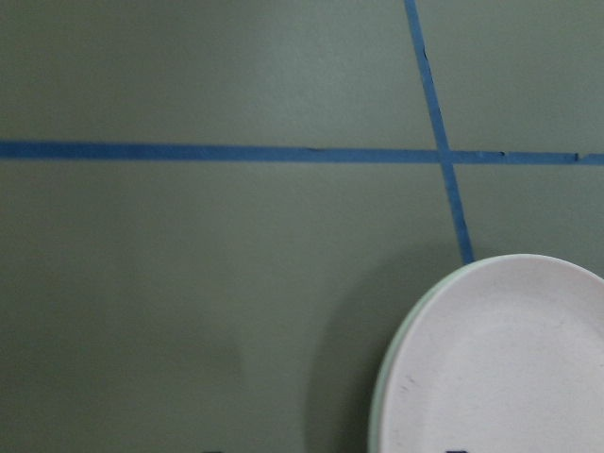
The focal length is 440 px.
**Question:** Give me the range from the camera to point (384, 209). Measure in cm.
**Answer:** 28.6 cm

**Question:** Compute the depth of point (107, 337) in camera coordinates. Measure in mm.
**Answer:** 218 mm

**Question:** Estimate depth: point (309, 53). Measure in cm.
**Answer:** 30.1 cm

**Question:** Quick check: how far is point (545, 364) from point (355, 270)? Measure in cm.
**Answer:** 13.5 cm

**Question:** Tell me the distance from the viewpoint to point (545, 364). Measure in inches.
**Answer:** 10.8 in

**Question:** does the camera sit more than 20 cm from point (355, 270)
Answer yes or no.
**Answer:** yes

